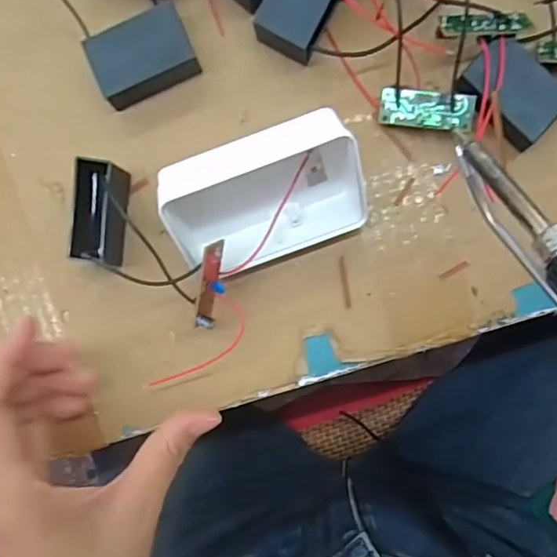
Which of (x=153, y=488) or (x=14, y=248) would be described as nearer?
(x=153, y=488)

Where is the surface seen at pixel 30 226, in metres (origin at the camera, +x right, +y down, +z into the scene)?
(-0.129, -0.023, 0.306)

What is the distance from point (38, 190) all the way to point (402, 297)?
0.653 ft

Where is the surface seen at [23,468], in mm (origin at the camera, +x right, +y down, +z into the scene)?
(-104, 79, 221)

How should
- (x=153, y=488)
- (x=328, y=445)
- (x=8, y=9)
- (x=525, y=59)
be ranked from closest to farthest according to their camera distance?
(x=153, y=488), (x=525, y=59), (x=8, y=9), (x=328, y=445)

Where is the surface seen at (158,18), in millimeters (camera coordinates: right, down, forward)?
(-56, -120, 294)

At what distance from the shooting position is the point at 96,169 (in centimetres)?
27.9

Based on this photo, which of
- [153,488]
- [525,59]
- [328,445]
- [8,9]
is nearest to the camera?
[153,488]

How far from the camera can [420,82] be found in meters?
0.295

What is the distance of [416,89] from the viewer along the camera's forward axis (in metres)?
0.289

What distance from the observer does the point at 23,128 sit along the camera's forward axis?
1.020 feet

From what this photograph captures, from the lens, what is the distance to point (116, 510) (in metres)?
0.240

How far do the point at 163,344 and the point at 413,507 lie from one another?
24.0cm

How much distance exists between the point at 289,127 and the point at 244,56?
0.226 feet

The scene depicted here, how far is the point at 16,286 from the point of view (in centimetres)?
30.5

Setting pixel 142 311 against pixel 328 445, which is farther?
pixel 328 445

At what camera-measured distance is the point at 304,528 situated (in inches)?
14.76

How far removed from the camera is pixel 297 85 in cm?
30.4

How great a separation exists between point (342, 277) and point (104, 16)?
0.173m

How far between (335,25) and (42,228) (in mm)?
182

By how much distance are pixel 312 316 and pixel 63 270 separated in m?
0.133

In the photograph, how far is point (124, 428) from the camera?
0.298 meters
